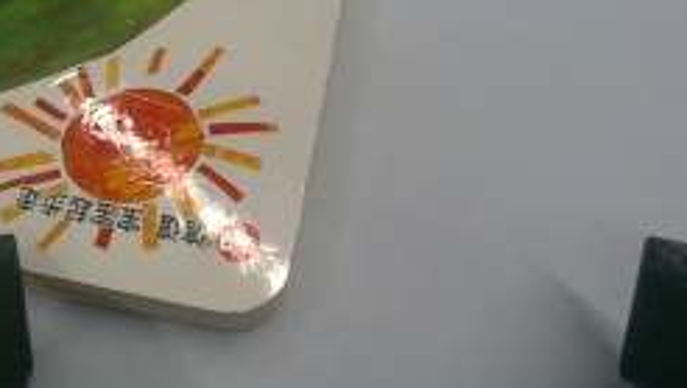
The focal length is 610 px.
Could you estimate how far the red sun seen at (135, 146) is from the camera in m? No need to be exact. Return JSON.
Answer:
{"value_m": 0.10}
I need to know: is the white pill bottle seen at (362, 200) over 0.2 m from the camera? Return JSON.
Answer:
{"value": null}
